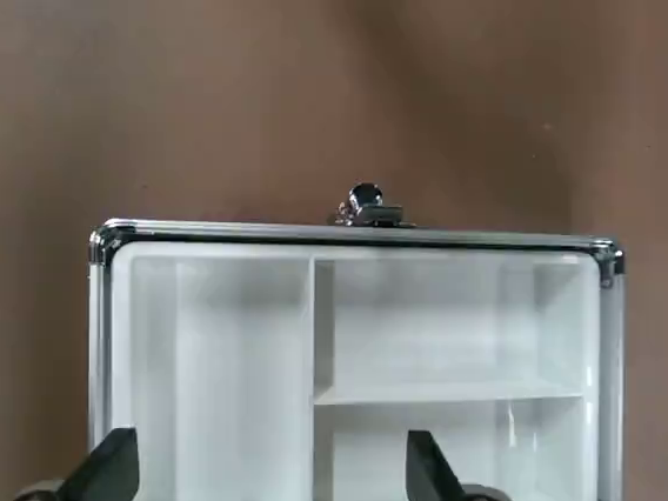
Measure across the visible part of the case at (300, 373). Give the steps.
Physical size ≈ 25.1 cm
Edges: (89, 384), (621, 357)
Size in the image = √((621 - 89)² + (384 - 357)²) = 533 px
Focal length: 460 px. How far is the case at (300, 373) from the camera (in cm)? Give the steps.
Distance from the camera = focal length × physical size / size in the image = 460 × 25.1 / 533 = 21.7 cm
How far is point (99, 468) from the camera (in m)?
0.114
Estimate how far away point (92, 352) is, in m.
0.188
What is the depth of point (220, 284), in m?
0.232
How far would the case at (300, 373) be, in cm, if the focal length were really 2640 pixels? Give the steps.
Distance from the camera = focal length × physical size / size in the image = 2640 × 25.1 / 533 = 124.3 cm
